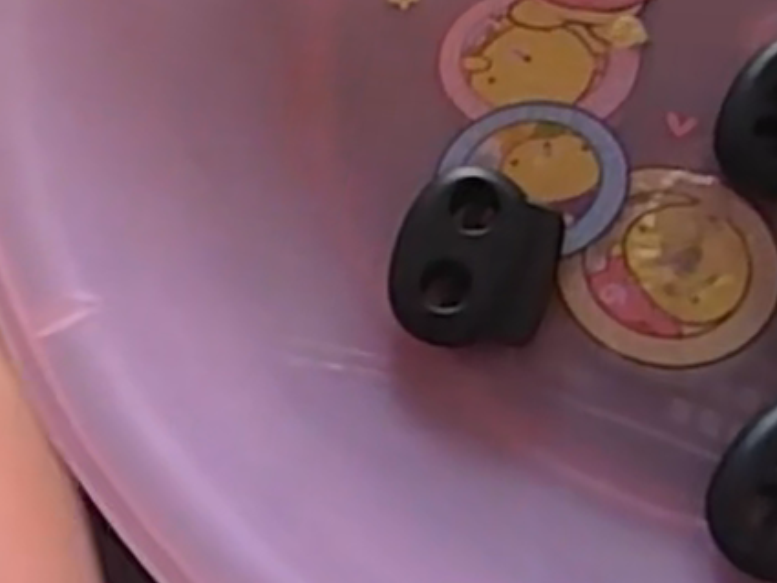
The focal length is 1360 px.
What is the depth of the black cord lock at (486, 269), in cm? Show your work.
Edge pixels: (470, 168), (470, 347)
Real size ≈ 2.1 cm
Apparent size = 347 - 168 = 179 px
Depth = focal length · real size / apparent size = 1360 · 2.1 / 179 = 16.0 cm
